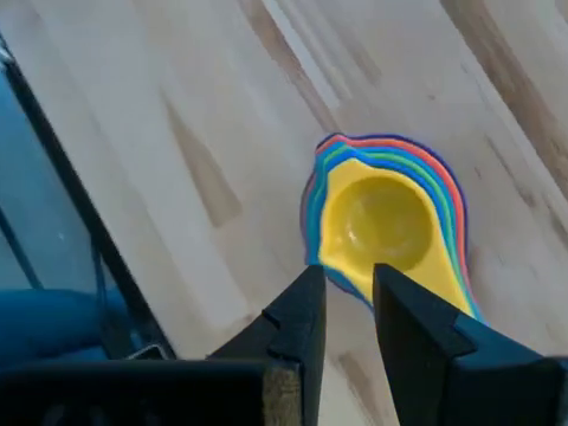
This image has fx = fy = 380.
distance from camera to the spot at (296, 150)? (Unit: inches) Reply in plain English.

From where the picture was taken, the spot at (296, 150) is about 10.4 in away.

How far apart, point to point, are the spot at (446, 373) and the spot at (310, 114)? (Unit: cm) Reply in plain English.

The distance separating the spot at (446, 373) and the spot at (310, 114) is roughly 21.9 cm.

